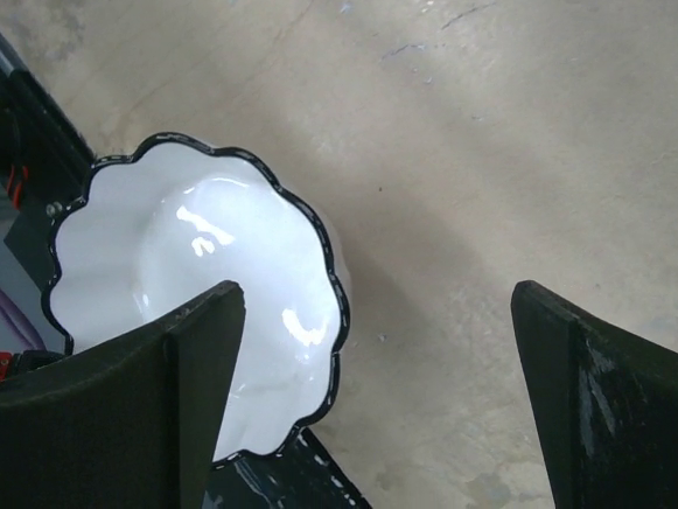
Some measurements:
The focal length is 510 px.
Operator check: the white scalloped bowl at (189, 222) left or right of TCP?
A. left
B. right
A. left
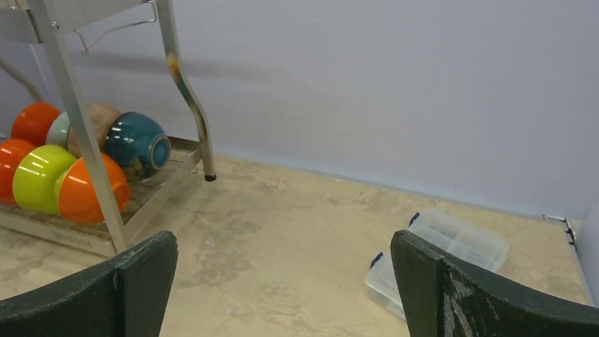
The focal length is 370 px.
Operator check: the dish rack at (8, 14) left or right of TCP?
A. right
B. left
B. left
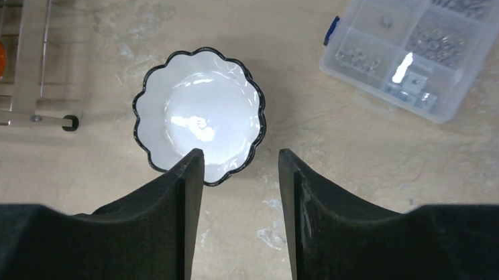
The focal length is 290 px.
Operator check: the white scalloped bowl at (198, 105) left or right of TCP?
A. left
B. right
A. left
